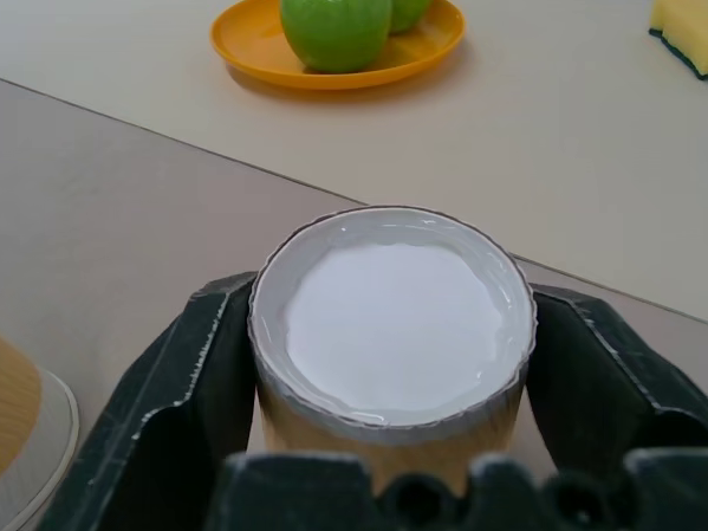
Q: Who's closer to the camera, the spot at (12, 505) or the spot at (236, 290)?
A: the spot at (236, 290)
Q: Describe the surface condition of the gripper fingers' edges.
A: scuffed, with pale worn marks
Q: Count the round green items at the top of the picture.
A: two
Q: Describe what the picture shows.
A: A dark gripper holds a round tan object with a white recessed top over a pale surface, with green fruit on an orange plate behind it and part of a yellow sponge at the upper right.
Q: Pick the nearer of the spot at (88, 175) and the spot at (396, 468).
A: the spot at (396, 468)
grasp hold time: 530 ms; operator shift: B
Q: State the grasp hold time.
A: 530 ms
